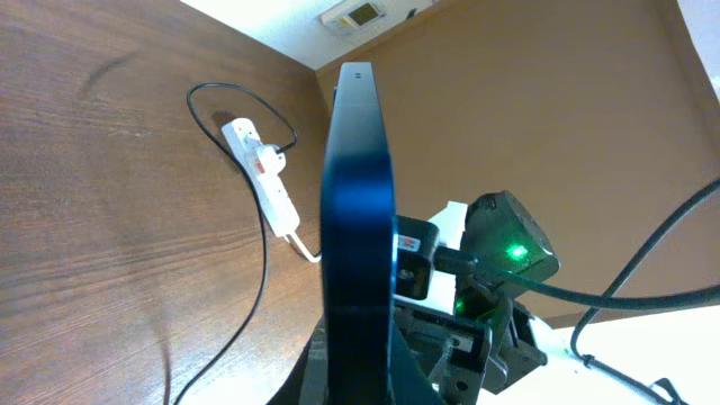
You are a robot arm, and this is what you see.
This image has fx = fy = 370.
What is the distance between the camera and the spot at 540,188?
=> 32.7 inches
What is the distance between the camera and the spot at 82,326?
=> 12.7 inches
What is the distance between the camera and the spot at 183,199?
=> 18.5 inches
What is the distance between the camera and the spot at 425,190?
=> 37.1 inches
What is the distance between the camera and the spot at 632,322?
=> 32.3 inches
What is the distance between the camera and the spot at 257,141?
=> 24.4 inches
How far does the camera sit from the spot at 381,316?
=> 2.3 inches
What's the length of the vector from the spot at 540,188 to the spot at 381,316?
=> 34.4 inches
